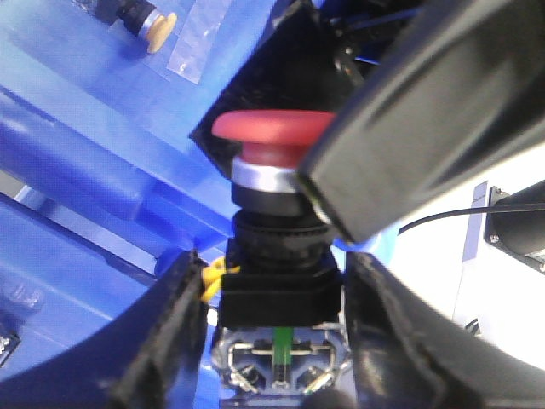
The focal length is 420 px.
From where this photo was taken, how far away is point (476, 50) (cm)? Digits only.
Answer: 8.0
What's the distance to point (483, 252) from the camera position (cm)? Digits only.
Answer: 48.7
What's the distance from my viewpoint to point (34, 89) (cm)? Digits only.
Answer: 14.8
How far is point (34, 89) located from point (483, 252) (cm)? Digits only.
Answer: 48.4
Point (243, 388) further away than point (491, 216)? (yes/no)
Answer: no
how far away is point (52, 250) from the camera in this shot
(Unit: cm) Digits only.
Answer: 13.7
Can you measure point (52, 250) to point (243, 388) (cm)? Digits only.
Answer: 7.7
